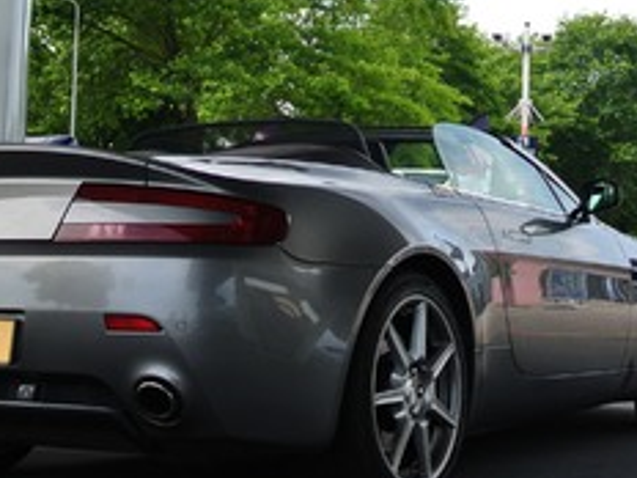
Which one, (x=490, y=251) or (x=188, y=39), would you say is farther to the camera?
(x=188, y=39)

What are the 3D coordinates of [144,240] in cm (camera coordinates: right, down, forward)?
(-49, 0, 400)

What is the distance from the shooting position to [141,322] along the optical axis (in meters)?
3.93

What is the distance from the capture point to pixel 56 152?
4199 mm

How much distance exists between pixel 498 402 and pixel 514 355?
0.20m

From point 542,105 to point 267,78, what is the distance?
23633 mm

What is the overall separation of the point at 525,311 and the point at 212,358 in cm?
176

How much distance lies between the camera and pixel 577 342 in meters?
5.76

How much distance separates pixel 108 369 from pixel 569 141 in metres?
54.0

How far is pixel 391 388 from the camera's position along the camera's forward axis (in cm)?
441

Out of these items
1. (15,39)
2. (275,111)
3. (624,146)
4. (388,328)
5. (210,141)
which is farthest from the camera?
(624,146)

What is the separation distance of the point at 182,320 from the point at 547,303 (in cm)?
204

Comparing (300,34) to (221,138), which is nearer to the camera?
(221,138)

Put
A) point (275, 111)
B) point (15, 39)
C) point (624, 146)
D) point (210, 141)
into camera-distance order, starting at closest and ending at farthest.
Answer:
point (210, 141)
point (15, 39)
point (275, 111)
point (624, 146)

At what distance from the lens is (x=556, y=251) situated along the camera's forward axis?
5672mm

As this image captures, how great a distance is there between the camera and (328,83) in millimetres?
32645

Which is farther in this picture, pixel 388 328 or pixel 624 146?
pixel 624 146

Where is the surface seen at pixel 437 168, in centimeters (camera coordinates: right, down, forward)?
(46, -27, 530)

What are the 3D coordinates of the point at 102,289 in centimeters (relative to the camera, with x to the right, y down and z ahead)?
(-60, 14, 398)

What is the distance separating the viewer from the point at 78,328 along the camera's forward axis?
399cm

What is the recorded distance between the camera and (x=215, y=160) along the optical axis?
4497 mm

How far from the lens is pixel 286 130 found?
5.30 metres

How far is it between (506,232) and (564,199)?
1.12 m
